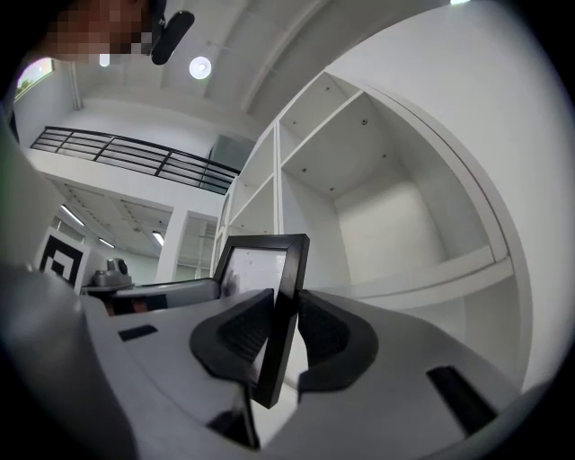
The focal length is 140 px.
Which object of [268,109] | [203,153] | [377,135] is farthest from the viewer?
[268,109]

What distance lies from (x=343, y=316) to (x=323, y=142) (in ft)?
1.06

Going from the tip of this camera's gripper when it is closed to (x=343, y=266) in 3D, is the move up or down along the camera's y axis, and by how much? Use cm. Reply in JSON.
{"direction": "down", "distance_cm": 6.2}

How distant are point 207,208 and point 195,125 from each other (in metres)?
2.56

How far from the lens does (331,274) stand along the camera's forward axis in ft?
1.02

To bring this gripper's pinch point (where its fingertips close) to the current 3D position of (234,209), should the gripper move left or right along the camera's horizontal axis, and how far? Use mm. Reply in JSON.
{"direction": "left", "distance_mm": 269}

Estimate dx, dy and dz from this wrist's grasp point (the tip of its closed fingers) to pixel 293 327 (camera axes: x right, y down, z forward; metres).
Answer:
(0.012, 0.037, -0.003)

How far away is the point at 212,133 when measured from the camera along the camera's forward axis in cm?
292.7

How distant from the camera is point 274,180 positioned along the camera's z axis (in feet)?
1.15

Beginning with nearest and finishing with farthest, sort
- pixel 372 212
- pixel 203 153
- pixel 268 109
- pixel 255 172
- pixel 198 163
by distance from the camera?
pixel 372 212, pixel 255 172, pixel 198 163, pixel 203 153, pixel 268 109

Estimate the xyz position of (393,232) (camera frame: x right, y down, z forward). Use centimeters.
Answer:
(26.8, 1.7, 29.4)

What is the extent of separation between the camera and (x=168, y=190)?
1714 millimetres

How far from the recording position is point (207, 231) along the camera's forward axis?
2696mm

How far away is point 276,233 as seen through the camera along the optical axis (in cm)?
28.1

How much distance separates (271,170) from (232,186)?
26.3 centimetres

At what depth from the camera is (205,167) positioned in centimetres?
254.5

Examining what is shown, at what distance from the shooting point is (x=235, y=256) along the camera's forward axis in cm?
14.4

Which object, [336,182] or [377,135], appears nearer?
[377,135]

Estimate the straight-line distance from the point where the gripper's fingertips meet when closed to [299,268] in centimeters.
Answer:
2.5

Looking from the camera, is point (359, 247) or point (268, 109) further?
point (268, 109)

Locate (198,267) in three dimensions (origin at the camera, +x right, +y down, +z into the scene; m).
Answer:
(-3.119, 1.466, 4.144)

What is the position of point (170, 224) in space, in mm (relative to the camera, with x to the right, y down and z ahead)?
(-1682, -18, 1598)

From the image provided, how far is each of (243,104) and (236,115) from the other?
35.3 cm

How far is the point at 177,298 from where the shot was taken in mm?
89

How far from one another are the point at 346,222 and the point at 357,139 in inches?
9.56

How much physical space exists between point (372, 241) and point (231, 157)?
14.522ft

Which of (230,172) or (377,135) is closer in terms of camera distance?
(377,135)
